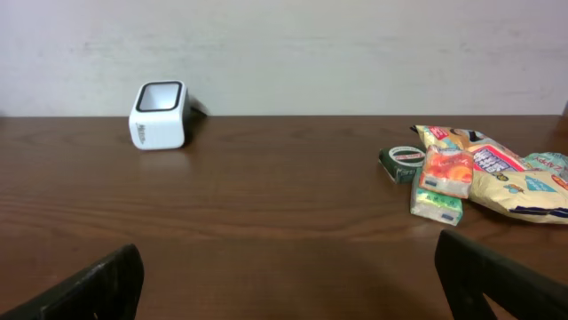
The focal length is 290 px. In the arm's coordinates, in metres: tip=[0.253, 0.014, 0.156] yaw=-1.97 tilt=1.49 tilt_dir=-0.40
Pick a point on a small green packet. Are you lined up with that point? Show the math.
Small green packet: pixel (435, 205)
Spot straight below the gripper: below the image
Gap right in the image ≈ 0.176 m
Gap up in the image ≈ 0.198 m
Image right, in the arm's axes = (cos(yaw), sin(yaw)) = (cos(-1.97), sin(-1.97)) = (-0.389, -0.921)
Image up, in the arm's axes = (-sin(yaw), cos(yaw)) = (0.921, -0.389)
Move = gap right * image right + gap up * image up = 0.176 * (-0.389, -0.921) + 0.198 * (0.921, -0.389) = (0.114, -0.239) m
Target = tip + move = (0.253, 0.014) + (0.114, -0.239) = (0.367, -0.225) m
Length of the move = sqrt(0.114^2 + (-0.239)^2) = 0.265 m
Lined up (within 0.02 m)? 0.265 >= 0.02, so no
